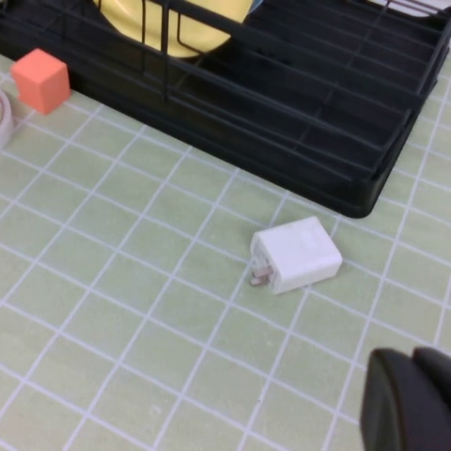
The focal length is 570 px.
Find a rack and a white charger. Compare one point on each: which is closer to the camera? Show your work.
Rack: at (277, 95), depth ≈ 55.3 cm
White charger: at (296, 256), depth ≈ 43.8 cm
Compare the depths: 43.8 < 55.3
Answer: white charger
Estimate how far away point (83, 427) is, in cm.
37.5
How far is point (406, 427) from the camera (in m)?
0.09
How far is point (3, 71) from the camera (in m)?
0.57
